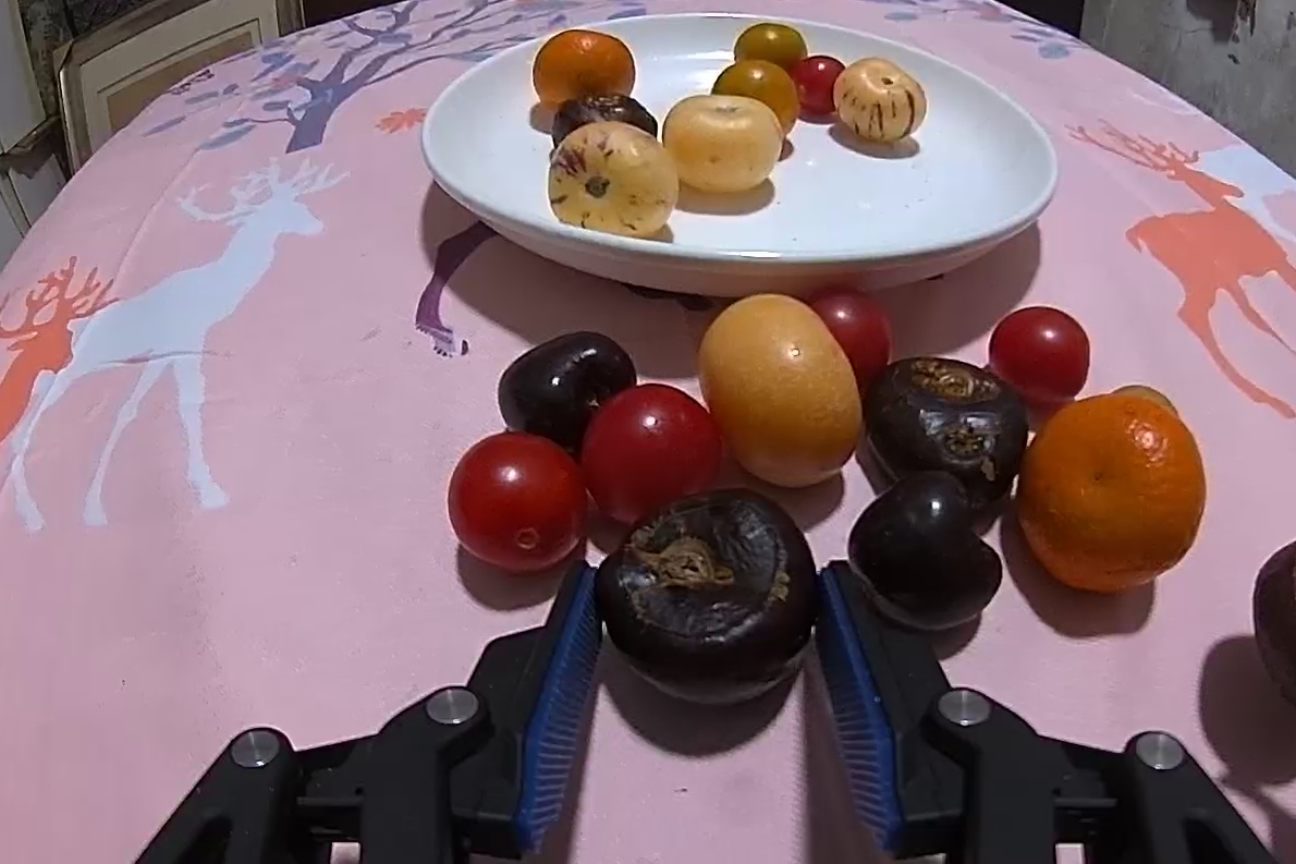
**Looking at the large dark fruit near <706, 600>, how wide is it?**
3.9 centimetres

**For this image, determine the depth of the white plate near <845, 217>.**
23.5 centimetres

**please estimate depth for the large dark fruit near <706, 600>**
11.2 centimetres

